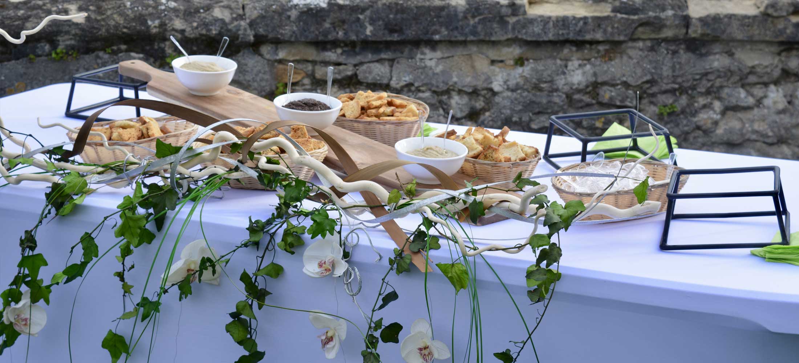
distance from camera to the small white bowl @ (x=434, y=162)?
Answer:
1.59 m.
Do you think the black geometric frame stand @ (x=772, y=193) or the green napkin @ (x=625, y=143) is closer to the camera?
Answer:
The black geometric frame stand.
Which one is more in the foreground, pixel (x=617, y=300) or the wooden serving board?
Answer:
Pixel (x=617, y=300).
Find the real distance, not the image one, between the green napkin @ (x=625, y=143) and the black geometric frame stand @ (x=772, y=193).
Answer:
0.57 m.
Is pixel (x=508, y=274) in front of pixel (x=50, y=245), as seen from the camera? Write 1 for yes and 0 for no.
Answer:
1
